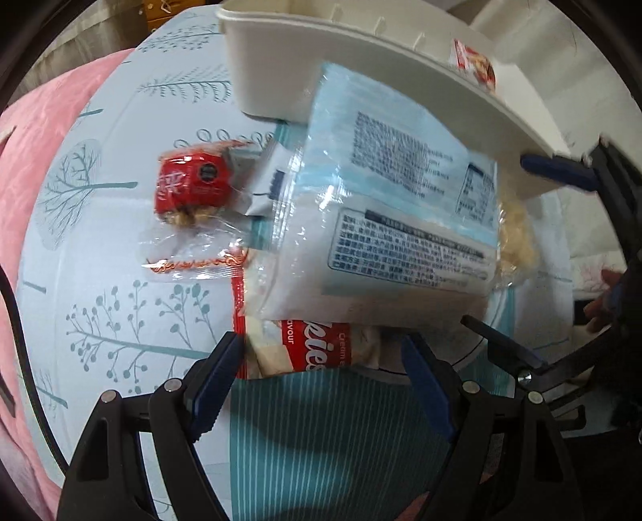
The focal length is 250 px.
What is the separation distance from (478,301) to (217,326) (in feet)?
0.496

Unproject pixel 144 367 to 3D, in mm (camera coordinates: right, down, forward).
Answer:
(-102, 56, 110)

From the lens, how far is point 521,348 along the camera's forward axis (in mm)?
82

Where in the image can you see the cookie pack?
(317, 353)

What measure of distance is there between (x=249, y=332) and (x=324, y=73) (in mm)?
134

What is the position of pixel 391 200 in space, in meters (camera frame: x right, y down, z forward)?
(0.031, -0.030, 0.099)

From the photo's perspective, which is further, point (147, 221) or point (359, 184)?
point (147, 221)

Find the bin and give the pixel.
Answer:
(374,55)

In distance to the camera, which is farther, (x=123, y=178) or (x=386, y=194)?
(x=123, y=178)

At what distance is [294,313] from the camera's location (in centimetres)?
10.6

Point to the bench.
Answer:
(100, 281)

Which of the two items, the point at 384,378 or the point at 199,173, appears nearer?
the point at 199,173

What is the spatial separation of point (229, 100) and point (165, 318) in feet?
0.535

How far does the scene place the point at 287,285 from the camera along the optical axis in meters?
0.101

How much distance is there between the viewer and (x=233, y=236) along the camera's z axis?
133 mm

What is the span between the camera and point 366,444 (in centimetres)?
12.9

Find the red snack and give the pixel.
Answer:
[193,188]

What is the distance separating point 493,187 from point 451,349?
0.112m

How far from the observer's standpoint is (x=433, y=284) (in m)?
0.112

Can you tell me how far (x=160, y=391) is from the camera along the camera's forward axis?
6.4cm

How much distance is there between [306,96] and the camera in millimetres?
124
